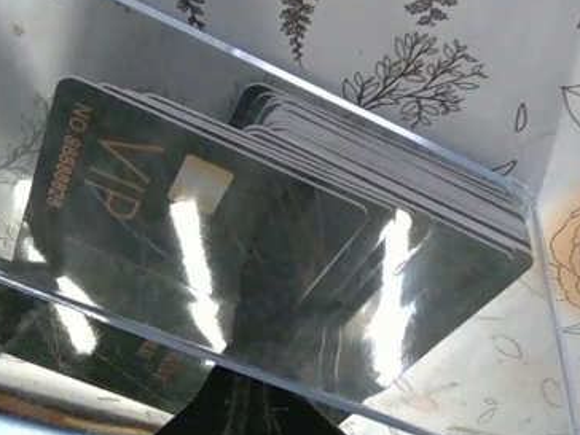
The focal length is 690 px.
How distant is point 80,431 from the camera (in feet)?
0.724

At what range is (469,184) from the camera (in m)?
0.128

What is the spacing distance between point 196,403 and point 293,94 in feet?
0.186

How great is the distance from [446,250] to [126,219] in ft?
0.176

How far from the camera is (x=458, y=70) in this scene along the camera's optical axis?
0.121 m

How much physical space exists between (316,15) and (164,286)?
51 mm

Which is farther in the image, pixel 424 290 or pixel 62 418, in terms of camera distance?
pixel 62 418

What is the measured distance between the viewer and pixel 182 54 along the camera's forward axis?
4.91 inches

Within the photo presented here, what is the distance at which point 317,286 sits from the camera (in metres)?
0.115

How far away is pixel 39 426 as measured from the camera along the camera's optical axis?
0.218m

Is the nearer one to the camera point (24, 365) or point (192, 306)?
point (192, 306)

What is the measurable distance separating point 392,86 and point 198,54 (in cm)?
3.5

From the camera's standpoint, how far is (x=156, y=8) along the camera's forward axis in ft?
0.394

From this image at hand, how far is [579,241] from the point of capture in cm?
14.4

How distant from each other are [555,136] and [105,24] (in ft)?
0.271

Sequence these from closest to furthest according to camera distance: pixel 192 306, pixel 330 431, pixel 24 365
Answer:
pixel 330 431 < pixel 192 306 < pixel 24 365

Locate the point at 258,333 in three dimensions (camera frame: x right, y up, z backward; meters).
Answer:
(-0.005, -0.020, -0.116)

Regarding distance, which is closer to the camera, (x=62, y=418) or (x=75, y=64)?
(x=75, y=64)

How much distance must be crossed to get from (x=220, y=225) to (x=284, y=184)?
0.040 ft

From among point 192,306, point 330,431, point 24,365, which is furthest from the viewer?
point 24,365

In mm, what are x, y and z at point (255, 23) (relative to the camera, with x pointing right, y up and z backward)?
(-6, 33, -120)

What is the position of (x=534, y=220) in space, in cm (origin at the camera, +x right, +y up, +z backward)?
(4.9, -0.1, -14.1)

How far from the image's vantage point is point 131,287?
0.112m
